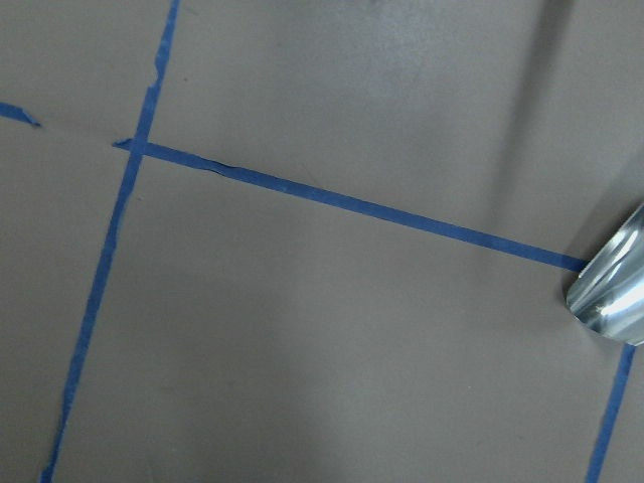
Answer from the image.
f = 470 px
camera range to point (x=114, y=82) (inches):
13.6
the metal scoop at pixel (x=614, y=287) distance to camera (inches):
13.5
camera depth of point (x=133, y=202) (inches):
13.7
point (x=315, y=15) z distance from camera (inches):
13.7
